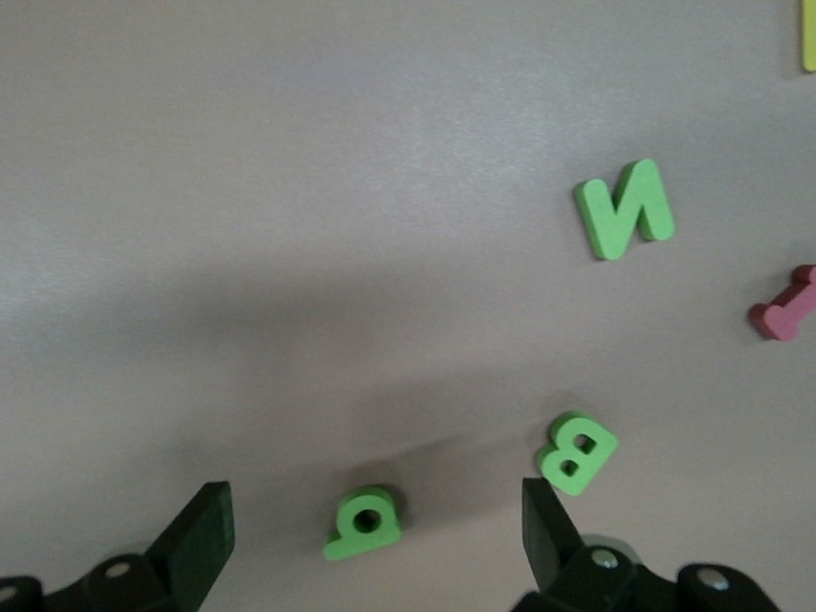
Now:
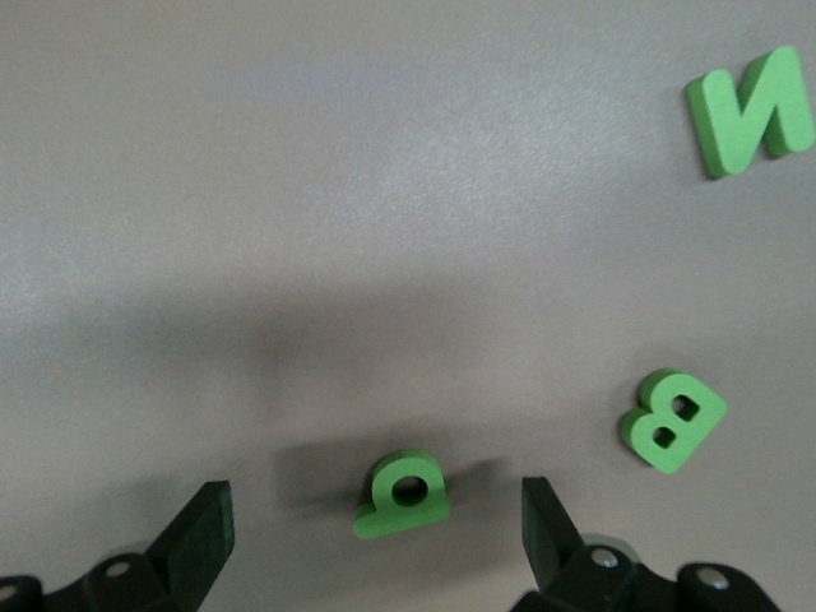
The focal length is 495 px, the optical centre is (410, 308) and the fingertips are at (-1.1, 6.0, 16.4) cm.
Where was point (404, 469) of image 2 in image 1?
[363, 504]
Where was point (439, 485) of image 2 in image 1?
[391, 516]
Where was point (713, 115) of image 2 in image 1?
[593, 214]
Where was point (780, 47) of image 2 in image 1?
[644, 158]
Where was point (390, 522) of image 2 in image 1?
[353, 545]
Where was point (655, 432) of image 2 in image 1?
[562, 464]
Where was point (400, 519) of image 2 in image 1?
[361, 543]
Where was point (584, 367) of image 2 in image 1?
[506, 411]
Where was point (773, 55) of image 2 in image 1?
[638, 164]
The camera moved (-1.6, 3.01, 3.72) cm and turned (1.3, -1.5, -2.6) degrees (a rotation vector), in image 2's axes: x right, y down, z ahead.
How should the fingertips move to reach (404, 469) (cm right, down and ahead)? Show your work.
Match in image 1: (363, 504)
Lens distortion: small
With the camera's turn undone = (363, 504) rotated by (-1.3, 1.5, 2.6) degrees = (367, 515)
Parallax in y = 515 − 469 = 46 px
Pixels from centre = 515 − 308 = 207 px
Depth = (focal length × move down − pixels from centre × move ahead) / parallax = (495 × 3.01 − 207 × 3.72) / 46 = (1489.95 − 770.04) / 46 = 719.91 / 46 = 15.7 cm
Right of the camera = (x − centre x) × depth / focal length = (404 − 410) × 15.7 / 495 = -0.2 cm
Down from the camera = (y − centre y) × depth / focal length = (469 − 308) × 15.7 / 495 = 5.1 cm
From the fingertips = (right, down, depth) − fingertips = (-0.2, 5.1, 15.7) − (-1.1, 6.0, 16.4) = (0.9, -0.9, -0.7) cm
Between the fingers? yes
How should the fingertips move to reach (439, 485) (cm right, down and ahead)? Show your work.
Match in image 1: (391, 516)
Lens distortion: small
With the camera's turn undone = (391, 516) rotated by (-1.3, 1.5, 2.6) degrees = (394, 528)
Parallax in x = 394 − 439 = -45 px
Pixels from centre = 394 − 410 = -16 px
Depth = (focal length × move right − pixels from centre × move ahead) / parallax = (495 × (-1.6) − (-16) × 3.72) / (-45) = (-792 − (-59.52)) / (-45) = -732.48 / (-45) = 16.3 cm
Right of the camera = (x − centre x) × depth / focal length = (439 − 410) × 16.3 / 495 = 1.0 cm
Down from the camera = (y − centre y) × depth / focal length = (485 − 308) × 16.3 / 495 = 5.8 cm
From the fingertips = (right, down, depth) − fingertips = (1.0, 5.8, 16.3) − (-1.1, 6.0, 16.4) = (2.1, -0.2, -0.1) cm
Between the fingers? maybe
